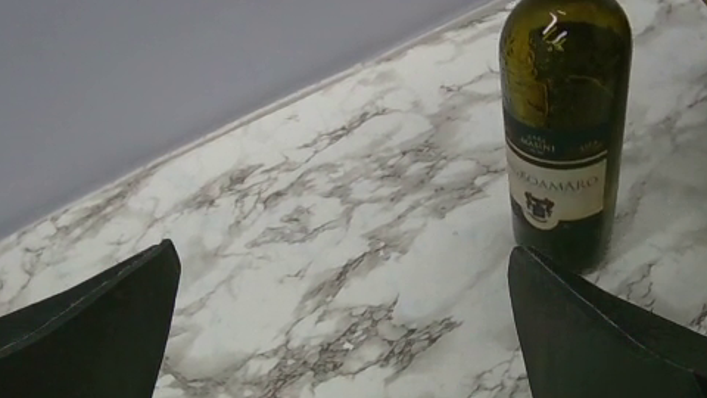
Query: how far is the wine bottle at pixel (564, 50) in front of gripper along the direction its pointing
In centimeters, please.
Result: 17.3 centimeters
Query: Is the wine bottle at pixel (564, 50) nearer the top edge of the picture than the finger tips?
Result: yes
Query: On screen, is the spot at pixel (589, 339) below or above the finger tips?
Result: below
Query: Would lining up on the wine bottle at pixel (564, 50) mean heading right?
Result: yes
